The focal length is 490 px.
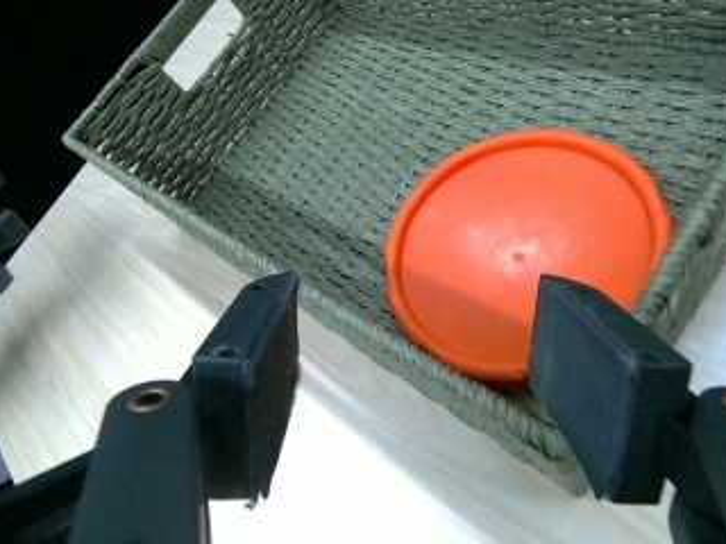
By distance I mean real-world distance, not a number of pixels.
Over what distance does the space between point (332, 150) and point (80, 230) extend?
31.7cm

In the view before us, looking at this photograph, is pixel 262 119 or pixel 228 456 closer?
pixel 228 456

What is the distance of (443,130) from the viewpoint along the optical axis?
1.154 ft

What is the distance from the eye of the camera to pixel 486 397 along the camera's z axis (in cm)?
14.5

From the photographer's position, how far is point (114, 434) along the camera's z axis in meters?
0.062

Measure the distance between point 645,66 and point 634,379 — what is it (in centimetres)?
30.2

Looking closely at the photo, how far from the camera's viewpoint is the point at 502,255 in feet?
0.898

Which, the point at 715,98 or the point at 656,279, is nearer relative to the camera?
the point at 656,279

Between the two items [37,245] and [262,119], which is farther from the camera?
[37,245]

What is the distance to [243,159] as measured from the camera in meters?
0.441

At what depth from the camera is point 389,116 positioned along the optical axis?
1.256 ft

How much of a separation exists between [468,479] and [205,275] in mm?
263

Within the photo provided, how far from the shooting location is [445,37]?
39.2cm

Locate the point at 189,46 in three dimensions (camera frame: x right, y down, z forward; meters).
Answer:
(-0.211, -0.274, 0.598)

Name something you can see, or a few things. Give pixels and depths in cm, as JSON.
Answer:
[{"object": "disc", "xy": [527, 248], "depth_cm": 26.8}, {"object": "basket wall", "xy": [171, 137], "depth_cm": 40.7}]

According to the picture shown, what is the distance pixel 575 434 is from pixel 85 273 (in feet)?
1.689

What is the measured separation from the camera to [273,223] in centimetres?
39.1

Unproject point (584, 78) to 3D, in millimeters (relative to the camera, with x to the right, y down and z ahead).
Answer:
(144, -126, 317)
